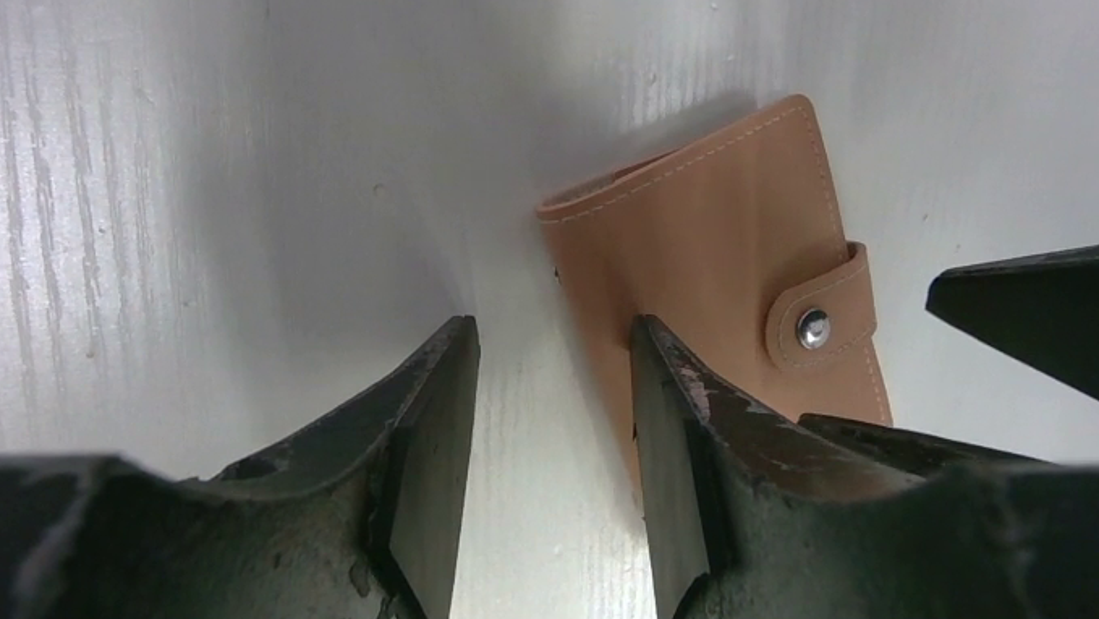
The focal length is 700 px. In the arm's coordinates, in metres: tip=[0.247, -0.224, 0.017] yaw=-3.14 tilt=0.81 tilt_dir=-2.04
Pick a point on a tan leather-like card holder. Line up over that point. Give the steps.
Tan leather-like card holder: pixel (695, 240)
Going straight down, the gripper lands at: (531, 317)
Gap right in the picture: about 0.030 m
Gap up in the picture: about 0.018 m
Picture right, in the arm's axes = (cos(yaw), sin(yaw)) = (cos(-3.14), sin(-3.14)) = (-1.000, -0.002)
Picture up, in the arm's axes = (-sin(yaw), cos(yaw)) = (0.002, -1.000)
Move = gap right * picture right + gap up * picture up = 0.030 * (-1.000, -0.002) + 0.018 * (0.002, -1.000) = (-0.030, -0.018) m
Goal = tip + move = (0.247, -0.224) + (-0.030, -0.018) = (0.217, -0.242) m
Length of the move = sqrt((-0.030)^2 + (-0.018)^2) = 0.035 m
Lined up already (within 0.02 m)? 0.035 >= 0.02, so no
